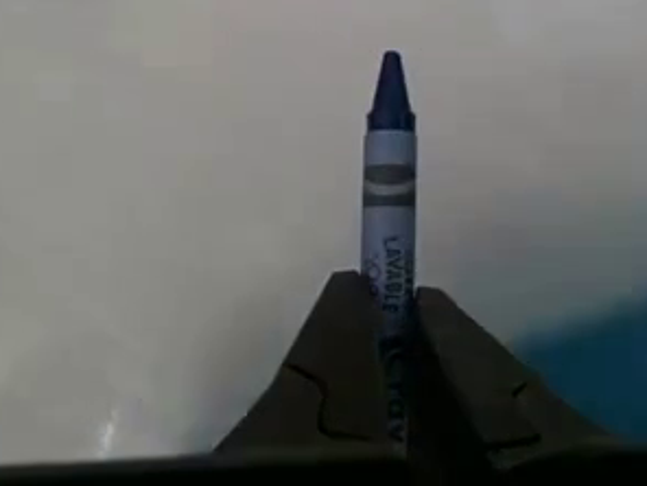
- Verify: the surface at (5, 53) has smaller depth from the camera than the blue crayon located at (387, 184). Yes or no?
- No
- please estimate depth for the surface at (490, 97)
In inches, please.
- Approx. 9.3 in
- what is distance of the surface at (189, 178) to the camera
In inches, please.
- Approx. 10.5 in
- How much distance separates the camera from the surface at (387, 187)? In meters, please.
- Approx. 0.101 m
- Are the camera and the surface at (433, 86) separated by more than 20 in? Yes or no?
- No
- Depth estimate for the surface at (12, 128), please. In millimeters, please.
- Approx. 273 mm
